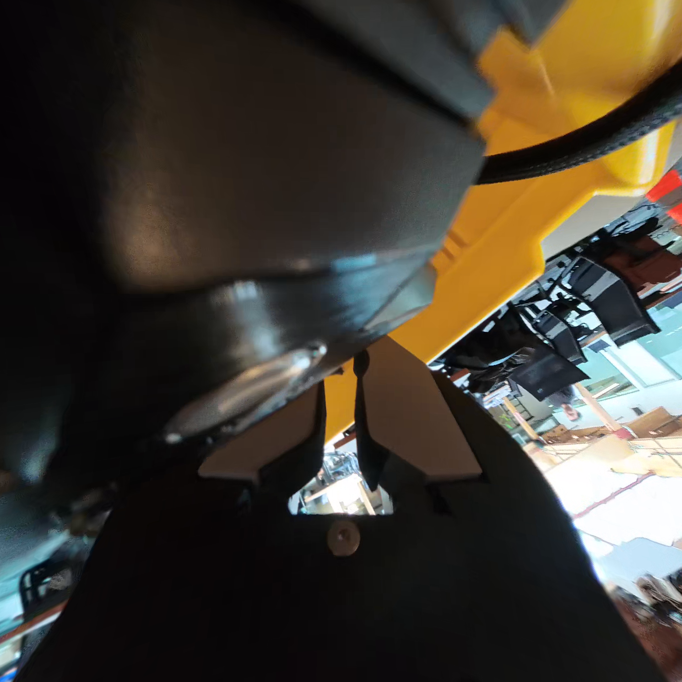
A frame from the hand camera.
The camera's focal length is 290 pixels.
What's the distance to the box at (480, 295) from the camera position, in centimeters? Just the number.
12.8
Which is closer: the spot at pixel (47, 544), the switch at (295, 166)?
switch at (295, 166)
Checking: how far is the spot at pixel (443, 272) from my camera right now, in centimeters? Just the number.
13.8
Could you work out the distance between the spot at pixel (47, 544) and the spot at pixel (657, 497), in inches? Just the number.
278.2
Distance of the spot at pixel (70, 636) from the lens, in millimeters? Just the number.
42
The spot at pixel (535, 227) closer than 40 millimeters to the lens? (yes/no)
no
